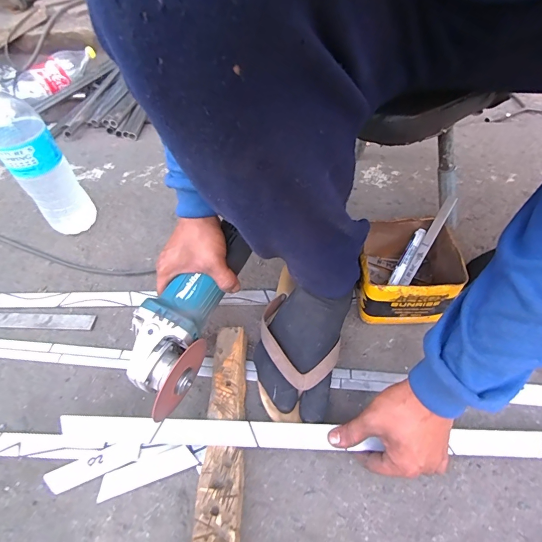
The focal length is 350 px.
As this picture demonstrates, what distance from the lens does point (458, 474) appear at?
1.217ft

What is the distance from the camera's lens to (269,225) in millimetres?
240

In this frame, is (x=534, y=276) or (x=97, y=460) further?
(x=97, y=460)

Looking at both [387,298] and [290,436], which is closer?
[290,436]

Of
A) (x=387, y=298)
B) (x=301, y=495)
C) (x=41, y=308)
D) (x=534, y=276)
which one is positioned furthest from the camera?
(x=41, y=308)

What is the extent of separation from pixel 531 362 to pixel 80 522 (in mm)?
446

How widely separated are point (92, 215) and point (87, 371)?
0.964 ft

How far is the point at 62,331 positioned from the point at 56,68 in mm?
889

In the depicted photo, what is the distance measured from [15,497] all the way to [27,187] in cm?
42.1

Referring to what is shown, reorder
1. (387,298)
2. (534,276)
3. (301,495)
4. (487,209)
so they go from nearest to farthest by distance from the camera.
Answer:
1. (534,276)
2. (301,495)
3. (387,298)
4. (487,209)

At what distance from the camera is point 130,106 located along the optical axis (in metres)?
0.870

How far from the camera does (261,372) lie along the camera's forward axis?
428 millimetres

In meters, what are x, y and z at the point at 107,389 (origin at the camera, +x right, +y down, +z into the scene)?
(-0.207, 0.151, 0.446)

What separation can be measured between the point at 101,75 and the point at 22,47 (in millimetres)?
341

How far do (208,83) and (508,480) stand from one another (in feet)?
1.502

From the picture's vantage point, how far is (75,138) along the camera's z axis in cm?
82.7

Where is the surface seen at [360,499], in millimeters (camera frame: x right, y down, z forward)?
(93, 237, 363)

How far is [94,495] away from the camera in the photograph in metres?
0.374

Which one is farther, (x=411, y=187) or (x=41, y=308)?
(x=411, y=187)

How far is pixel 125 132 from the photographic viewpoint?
824 mm

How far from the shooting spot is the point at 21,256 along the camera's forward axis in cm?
59.2

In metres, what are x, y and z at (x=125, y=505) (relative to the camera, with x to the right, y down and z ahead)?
(-0.153, 0.246, 0.369)

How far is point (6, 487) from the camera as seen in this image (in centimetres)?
38.2
